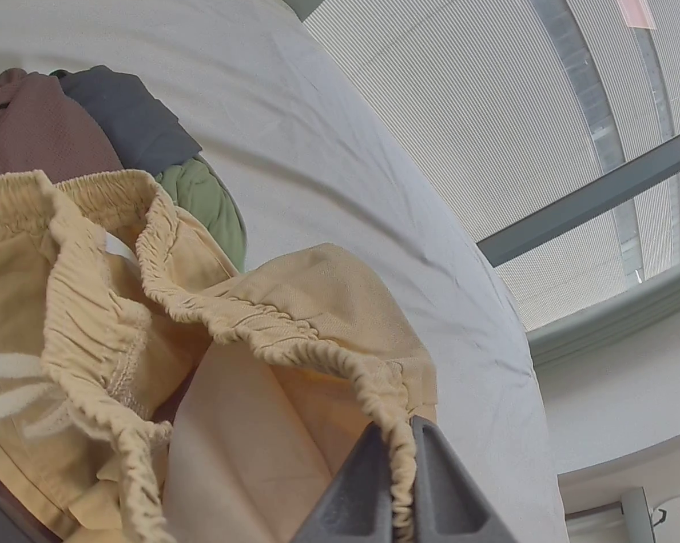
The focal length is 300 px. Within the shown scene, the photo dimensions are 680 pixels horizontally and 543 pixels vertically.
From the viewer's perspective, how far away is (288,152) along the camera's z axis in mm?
448

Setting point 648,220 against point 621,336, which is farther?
point 621,336

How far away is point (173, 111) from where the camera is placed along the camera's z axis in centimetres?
30.6

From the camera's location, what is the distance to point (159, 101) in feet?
0.797

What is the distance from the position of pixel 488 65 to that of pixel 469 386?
43.74 inches

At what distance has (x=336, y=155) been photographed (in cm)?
57.0

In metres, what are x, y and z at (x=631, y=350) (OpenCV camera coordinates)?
(1.870, 0.543, 1.327)

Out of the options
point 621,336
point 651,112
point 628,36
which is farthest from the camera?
point 621,336

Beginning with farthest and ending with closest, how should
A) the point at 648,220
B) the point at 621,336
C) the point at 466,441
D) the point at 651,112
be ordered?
the point at 621,336 > the point at 648,220 > the point at 651,112 > the point at 466,441

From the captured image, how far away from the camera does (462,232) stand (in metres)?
1.155

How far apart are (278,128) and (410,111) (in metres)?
0.820

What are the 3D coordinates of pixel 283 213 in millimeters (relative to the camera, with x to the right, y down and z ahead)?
(-75, -76, 390)

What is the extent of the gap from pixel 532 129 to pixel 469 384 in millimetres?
1085

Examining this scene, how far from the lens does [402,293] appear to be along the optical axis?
0.533m

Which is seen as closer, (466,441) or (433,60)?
(466,441)

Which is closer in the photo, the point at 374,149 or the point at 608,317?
the point at 374,149

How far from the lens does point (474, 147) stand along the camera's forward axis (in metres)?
1.118

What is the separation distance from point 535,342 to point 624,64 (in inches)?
62.77

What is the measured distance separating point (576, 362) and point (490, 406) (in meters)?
1.603

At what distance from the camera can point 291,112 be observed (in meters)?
0.511

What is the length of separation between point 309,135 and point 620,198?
1408 millimetres

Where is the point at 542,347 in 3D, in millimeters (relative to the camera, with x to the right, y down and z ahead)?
(1276, 502, 1586)

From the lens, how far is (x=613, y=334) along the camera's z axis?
1.379m
